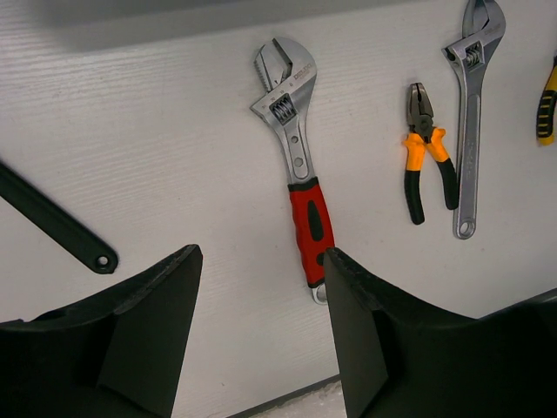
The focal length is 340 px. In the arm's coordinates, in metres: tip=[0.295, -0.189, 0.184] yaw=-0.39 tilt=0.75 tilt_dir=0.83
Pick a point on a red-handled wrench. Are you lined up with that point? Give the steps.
Red-handled wrench: at (296, 165)
Going straight down, the gripper lands at: (214, 199)
Gap right in the picture ≈ 0.074 m
Gap up in the picture ≈ 0.029 m
Picture right, in the arm's axes = (cos(yaw), sin(yaw)) = (cos(-0.39), sin(-0.39)) = (0.925, -0.380)
Picture up, in the arm's axes = (-sin(yaw), cos(yaw)) = (0.380, 0.925)
Move = gap right × picture right + gap up × picture up = 0.074 × (0.925, -0.380) + 0.029 × (0.380, 0.925) = (0.079, -0.001) m
Target = tip + move = (0.295, -0.189) + (0.079, -0.001) = (0.374, -0.190) m
Length of the move = √(0.079² + (-0.001)²) = 0.079 m
Lined up (within 0.02 m)? 0.079 ≥ 0.02, so no
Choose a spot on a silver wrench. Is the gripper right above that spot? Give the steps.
Silver wrench: at (471, 113)
Going straight down, the gripper lands at: (214, 199)
Gap right in the picture ≈ 0.262 m
Gap up in the picture ≈ 0.081 m
Picture right, in the arm's axes = (cos(yaw), sin(yaw)) = (cos(-0.39), sin(-0.39)) = (0.925, -0.380)
Picture up, in the arm's axes = (-sin(yaw), cos(yaw)) = (0.380, 0.925)
Move = gap right × picture right + gap up × picture up = 0.262 × (0.925, -0.380) + 0.081 × (0.380, 0.925) = (0.273, -0.025) m
Target = tip + move = (0.295, -0.189) + (0.273, -0.025) = (0.568, -0.214) m
Length of the move = √(0.273² + (-0.025)²) = 0.274 m
Lined up (within 0.02 m)? 0.274 ≥ 0.02, so no
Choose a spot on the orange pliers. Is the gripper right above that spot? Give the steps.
Orange pliers: at (415, 157)
Going straight down, the gripper lands at: (214, 199)
Gap right in the picture ≈ 0.197 m
Gap up in the picture ≈ 0.037 m
Picture right, in the arm's axes = (cos(yaw), sin(yaw)) = (cos(-0.39), sin(-0.39)) = (0.925, -0.380)
Picture up, in the arm's axes = (-sin(yaw), cos(yaw)) = (0.380, 0.925)
Move = gap right × picture right + gap up × picture up = 0.197 × (0.925, -0.380) + 0.037 × (0.380, 0.925) = (0.196, -0.041) m
Target = tip + move = (0.295, -0.189) + (0.196, -0.041) = (0.491, -0.230) m
Length of the move = √(0.196² + (-0.041)²) = 0.200 m
Lined up (within 0.02 m)? 0.200 ≥ 0.02, so no
